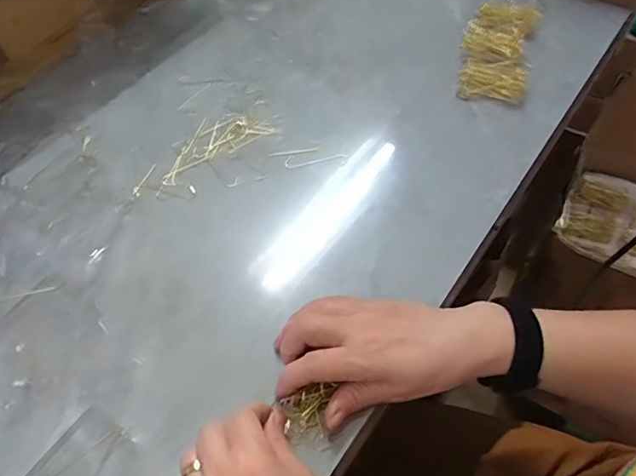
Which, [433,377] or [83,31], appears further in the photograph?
[83,31]

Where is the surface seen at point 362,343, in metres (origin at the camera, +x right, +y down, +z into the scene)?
(0.032, 0.074, 0.345)

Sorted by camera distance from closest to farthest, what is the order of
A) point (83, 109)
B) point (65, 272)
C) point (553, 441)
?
point (65, 272)
point (553, 441)
point (83, 109)

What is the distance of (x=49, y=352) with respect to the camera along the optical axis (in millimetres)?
405

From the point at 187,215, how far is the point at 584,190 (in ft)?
2.088

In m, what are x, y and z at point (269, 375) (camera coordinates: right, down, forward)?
(-0.037, 0.107, 0.388)

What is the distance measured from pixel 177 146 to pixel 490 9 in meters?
0.427

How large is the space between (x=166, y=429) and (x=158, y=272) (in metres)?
0.141

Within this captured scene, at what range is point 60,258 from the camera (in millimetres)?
457

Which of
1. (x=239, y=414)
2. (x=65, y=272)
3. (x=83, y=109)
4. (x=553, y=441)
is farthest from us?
(x=83, y=109)

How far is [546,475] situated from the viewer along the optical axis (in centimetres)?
46.6

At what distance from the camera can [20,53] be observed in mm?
647

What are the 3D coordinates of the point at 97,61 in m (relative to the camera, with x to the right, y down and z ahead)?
(-0.284, -0.228, 0.647)

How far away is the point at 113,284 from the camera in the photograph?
1.455ft

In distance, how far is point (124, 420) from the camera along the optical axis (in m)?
0.371

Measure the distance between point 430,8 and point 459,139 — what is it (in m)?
0.259

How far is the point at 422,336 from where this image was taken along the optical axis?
0.345 meters

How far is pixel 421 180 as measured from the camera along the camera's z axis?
1.583 feet

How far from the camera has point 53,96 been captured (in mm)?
596

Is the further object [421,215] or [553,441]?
[553,441]

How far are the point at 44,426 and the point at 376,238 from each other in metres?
0.299

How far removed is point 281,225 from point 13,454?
0.892 ft

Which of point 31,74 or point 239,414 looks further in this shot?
point 31,74
